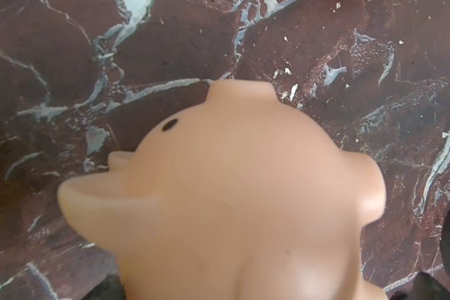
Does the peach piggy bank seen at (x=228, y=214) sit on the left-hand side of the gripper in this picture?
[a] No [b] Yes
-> [b]
